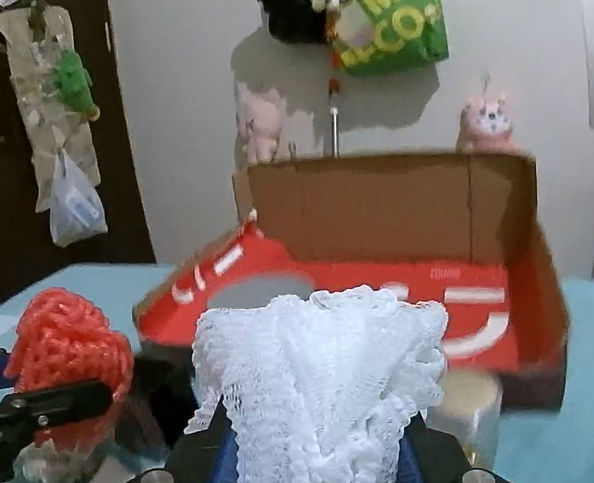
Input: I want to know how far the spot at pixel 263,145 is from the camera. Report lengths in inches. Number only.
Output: 57.7
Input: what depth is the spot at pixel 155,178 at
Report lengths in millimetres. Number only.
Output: 1830
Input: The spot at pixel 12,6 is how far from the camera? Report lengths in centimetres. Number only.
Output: 115.1
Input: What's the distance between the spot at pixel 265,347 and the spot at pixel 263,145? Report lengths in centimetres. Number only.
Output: 139.6
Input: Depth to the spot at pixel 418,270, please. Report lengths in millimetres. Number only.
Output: 514
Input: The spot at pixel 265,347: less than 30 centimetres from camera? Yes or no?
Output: yes
